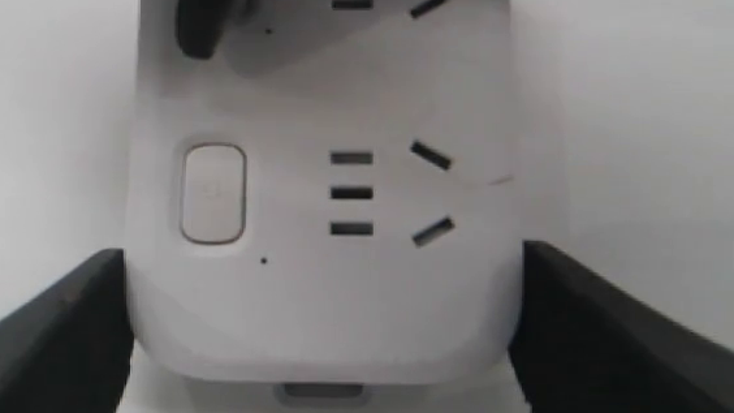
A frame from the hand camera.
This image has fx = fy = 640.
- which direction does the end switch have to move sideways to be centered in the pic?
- right
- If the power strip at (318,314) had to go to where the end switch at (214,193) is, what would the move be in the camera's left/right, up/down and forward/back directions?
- 18 mm to the left; 20 mm up; 5 mm forward
